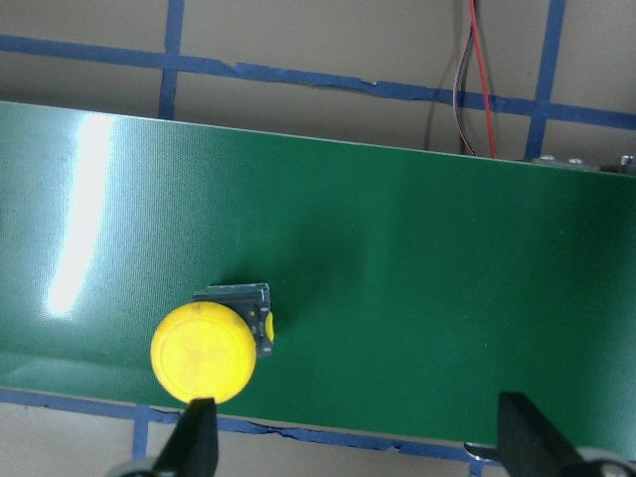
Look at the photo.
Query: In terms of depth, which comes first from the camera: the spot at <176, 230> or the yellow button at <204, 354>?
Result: the yellow button at <204, 354>
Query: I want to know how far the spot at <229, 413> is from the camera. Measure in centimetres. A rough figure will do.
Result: 24 centimetres
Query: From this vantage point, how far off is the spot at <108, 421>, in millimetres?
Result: 323 millimetres
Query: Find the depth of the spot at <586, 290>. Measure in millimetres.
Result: 236 millimetres
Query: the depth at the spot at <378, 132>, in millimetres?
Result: 295 millimetres
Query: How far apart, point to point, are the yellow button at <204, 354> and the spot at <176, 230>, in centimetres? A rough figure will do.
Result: 8 centimetres
